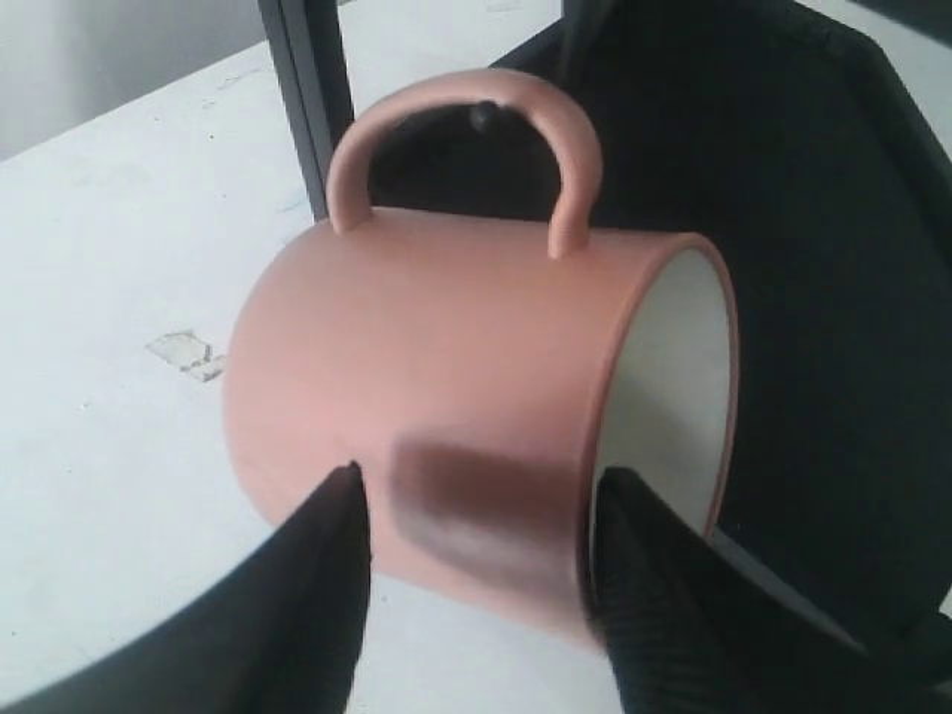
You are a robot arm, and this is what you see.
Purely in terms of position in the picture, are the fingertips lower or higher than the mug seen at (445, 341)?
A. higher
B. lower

B

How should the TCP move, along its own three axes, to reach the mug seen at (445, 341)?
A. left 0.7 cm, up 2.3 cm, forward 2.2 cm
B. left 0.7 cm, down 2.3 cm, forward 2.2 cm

A

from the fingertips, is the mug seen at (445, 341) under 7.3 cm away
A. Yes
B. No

A

